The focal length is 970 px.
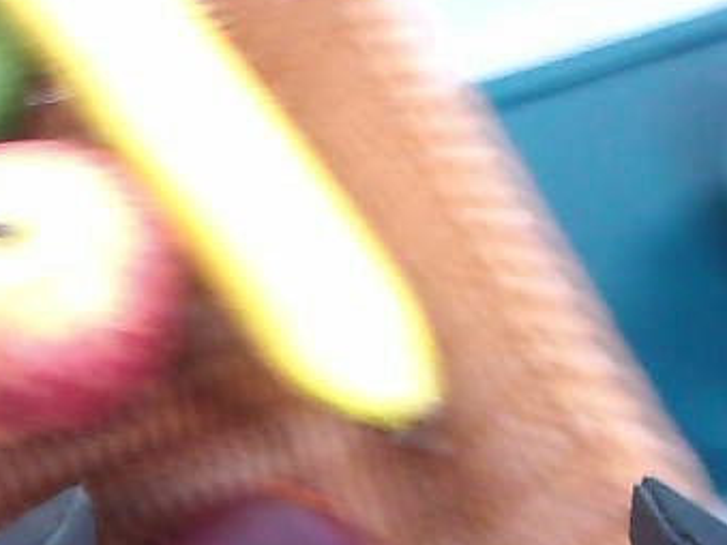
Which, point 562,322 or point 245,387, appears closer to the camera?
point 562,322

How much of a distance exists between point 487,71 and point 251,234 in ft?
0.445

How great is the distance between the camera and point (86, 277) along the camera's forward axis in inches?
8.58

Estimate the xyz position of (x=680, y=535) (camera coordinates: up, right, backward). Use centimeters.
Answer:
(-2.8, 3.4, -10.5)

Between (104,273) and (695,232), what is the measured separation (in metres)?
0.200

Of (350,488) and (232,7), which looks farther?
(232,7)

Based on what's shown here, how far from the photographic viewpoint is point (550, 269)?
24.3 centimetres

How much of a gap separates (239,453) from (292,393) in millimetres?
22

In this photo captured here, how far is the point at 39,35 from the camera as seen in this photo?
25.8 cm

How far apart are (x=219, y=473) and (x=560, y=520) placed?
9.2 cm

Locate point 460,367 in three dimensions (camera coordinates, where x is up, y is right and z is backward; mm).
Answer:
(-25, 25, -256)

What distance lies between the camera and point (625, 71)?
1.161 ft

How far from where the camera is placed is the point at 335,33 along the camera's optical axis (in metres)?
0.288

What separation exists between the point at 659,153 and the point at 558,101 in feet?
0.128

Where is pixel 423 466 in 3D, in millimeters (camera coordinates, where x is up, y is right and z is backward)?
(-54, 17, -269)

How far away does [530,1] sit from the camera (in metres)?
0.366

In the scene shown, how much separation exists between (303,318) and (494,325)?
48 millimetres

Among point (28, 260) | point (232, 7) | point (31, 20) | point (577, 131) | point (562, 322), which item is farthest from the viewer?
point (577, 131)

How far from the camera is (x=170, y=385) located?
0.274 meters

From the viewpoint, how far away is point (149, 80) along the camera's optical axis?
261 millimetres

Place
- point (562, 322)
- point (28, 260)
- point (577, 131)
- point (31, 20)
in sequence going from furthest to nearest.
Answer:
1. point (577, 131)
2. point (31, 20)
3. point (562, 322)
4. point (28, 260)

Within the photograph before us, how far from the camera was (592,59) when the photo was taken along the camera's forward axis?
35.3 cm

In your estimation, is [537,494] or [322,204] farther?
[322,204]
